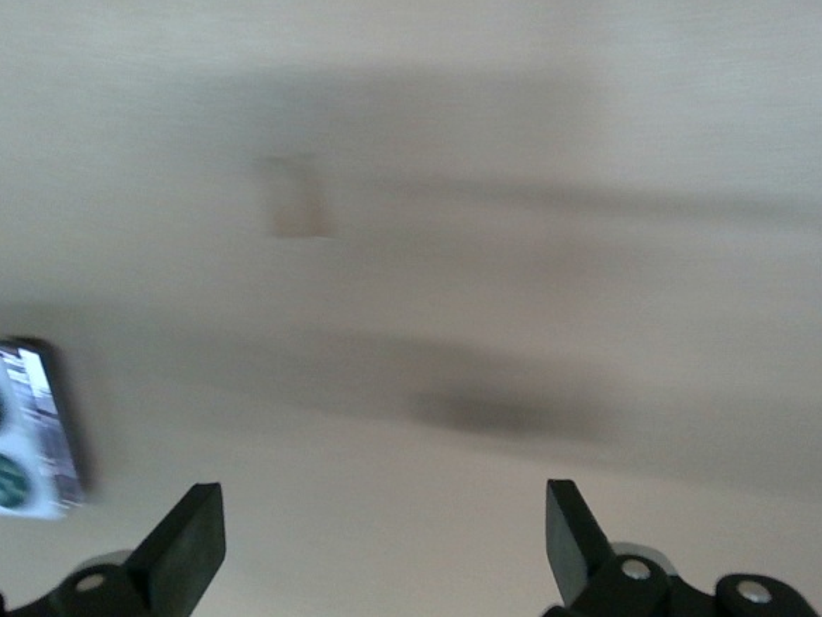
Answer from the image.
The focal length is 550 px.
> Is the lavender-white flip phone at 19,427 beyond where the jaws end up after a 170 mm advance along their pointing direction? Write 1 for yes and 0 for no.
0
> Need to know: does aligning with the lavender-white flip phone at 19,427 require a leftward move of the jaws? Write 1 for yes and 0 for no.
1
